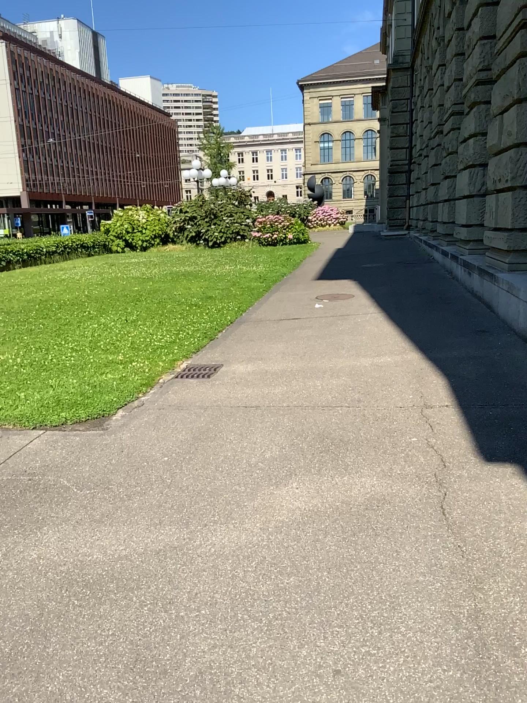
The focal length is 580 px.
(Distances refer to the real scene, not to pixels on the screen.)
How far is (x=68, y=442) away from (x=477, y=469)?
270 centimetres

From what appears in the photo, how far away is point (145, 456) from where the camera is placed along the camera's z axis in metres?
3.78

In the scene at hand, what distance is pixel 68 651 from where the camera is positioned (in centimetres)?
209

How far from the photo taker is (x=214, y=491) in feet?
10.6

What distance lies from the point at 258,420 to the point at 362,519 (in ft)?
5.08

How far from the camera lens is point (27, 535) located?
9.43ft

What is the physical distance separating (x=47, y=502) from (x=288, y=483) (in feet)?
4.39

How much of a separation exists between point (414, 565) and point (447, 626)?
0.37 m

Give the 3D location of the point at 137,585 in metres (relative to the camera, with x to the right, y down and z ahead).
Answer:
(-0.52, 1.00, 2.43)

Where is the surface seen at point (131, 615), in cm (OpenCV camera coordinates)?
(-50, 104, 225)

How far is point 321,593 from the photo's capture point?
90.4 inches

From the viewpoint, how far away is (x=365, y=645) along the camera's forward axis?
6.60 feet

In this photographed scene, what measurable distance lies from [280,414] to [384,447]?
0.94 m

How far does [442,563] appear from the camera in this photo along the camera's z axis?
7.99ft

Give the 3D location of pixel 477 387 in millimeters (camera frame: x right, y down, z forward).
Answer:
(1700, 343, 4609)

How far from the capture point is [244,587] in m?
2.37

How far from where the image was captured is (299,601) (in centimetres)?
226

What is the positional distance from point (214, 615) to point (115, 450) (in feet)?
6.18
